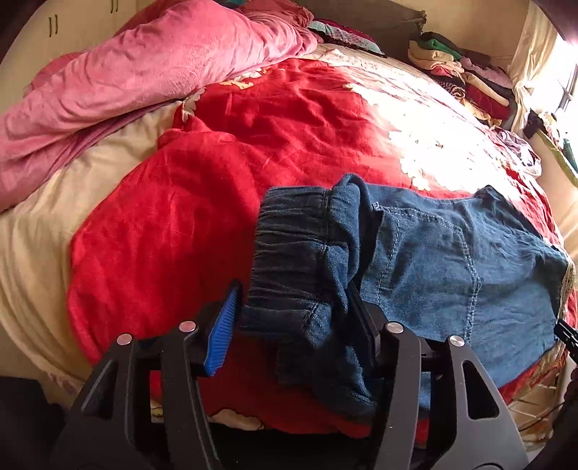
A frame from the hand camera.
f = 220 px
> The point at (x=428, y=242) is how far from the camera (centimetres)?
14
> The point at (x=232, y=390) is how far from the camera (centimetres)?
10
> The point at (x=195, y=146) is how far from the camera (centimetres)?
19
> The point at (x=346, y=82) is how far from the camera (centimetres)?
33
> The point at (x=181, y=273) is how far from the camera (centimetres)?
13
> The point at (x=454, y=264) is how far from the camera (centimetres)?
13
